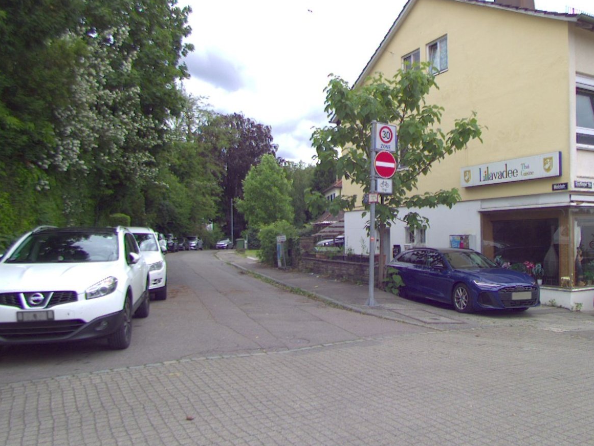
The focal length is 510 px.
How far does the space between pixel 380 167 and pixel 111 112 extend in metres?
8.68

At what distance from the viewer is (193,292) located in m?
13.3

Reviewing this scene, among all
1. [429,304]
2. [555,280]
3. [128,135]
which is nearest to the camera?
[429,304]

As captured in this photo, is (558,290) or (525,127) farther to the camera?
(525,127)

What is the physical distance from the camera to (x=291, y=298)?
1229 centimetres

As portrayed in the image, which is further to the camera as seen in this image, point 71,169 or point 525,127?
point 525,127

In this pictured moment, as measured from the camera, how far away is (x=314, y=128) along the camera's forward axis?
15214mm

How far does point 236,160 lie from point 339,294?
6671 cm

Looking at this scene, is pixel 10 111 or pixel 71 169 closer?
pixel 10 111

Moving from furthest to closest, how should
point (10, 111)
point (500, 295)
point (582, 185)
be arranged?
point (582, 185) > point (500, 295) > point (10, 111)

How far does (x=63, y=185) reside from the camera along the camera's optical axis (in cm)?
1249

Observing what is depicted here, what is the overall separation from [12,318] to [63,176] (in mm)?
7245

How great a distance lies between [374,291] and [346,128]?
4.13 m

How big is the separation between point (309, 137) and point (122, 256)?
27.6 ft

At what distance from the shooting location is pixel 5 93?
9.89 meters

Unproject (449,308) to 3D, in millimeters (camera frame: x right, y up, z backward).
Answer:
(3714, -1971, -11986)

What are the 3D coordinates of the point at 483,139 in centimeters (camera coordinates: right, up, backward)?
(566, 242, -1500)

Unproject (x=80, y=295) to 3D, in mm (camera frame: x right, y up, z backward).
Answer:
(-2527, -822, -6183)

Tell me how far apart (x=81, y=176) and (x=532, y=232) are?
14.6 metres

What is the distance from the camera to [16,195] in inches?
396

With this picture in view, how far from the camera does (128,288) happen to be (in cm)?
723

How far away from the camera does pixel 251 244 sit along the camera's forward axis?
45.4 meters

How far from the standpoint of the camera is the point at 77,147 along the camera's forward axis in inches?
535
